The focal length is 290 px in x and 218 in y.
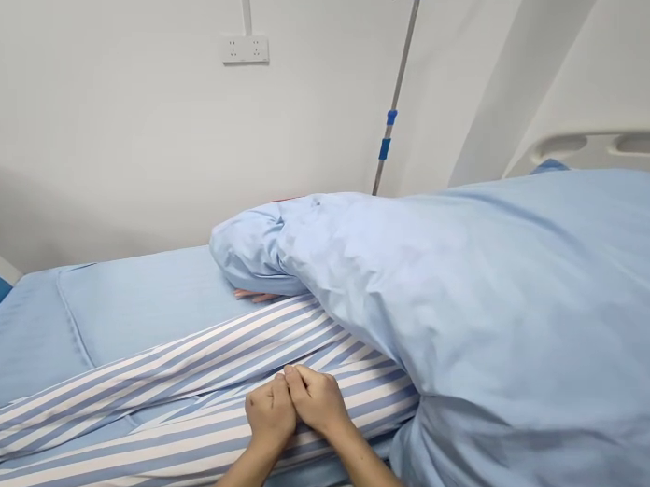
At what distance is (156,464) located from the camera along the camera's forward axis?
0.277m

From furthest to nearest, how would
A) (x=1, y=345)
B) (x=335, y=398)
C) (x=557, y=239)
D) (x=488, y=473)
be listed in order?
(x=1, y=345), (x=557, y=239), (x=335, y=398), (x=488, y=473)

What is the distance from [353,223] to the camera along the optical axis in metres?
0.489

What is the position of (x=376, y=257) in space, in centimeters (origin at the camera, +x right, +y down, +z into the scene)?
(6.5, 2.7, 40.7)

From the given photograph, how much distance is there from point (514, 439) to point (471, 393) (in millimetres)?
50

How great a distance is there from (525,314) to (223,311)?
630 millimetres

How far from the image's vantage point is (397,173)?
149.6 centimetres

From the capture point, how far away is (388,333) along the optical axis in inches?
14.02

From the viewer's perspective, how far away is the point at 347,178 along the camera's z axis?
1533 mm

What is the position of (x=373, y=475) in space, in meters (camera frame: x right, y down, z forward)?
(0.051, 0.310, 0.269)

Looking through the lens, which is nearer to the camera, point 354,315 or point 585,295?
point 585,295

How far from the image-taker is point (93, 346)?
0.551 m

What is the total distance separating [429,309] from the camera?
32.6 cm

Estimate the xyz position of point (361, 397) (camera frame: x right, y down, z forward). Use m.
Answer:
(0.051, 0.279, 0.381)

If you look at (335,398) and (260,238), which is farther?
(260,238)

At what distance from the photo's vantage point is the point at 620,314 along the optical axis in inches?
11.59

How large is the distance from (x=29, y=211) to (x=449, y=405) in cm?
169.4

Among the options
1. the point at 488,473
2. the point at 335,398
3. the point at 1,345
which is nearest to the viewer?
the point at 488,473

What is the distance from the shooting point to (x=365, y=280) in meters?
0.393

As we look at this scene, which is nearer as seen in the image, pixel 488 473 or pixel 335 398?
pixel 488 473

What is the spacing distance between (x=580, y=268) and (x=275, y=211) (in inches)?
20.82

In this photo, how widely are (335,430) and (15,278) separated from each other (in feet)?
3.685

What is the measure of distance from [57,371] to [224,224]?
1.875 ft
